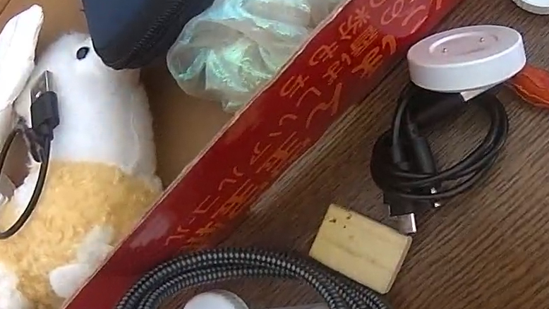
In image terms, the vertical direction the cork must move to reach the white puck charger is up.
The vertical direction in the picture that takes the cork to the plush toy is up.
In order to be centred horizontally, the cork would have to be shifted to the left.
Left/right direction to push the white puck charger to the cork: left.
For the plush toy to get to the white puck charger, it must be dragged across the image to the right.
